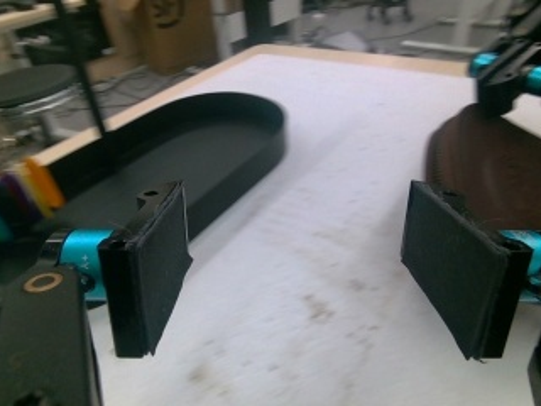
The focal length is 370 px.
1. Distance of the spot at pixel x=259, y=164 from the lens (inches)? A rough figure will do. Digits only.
12
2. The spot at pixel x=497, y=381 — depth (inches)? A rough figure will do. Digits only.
7
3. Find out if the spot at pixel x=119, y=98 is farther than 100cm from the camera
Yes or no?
yes
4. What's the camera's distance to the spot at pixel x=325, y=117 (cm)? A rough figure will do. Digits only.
41
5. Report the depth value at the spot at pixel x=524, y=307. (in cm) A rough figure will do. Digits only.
21
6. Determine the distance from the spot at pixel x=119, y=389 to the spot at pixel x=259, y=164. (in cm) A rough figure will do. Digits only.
19
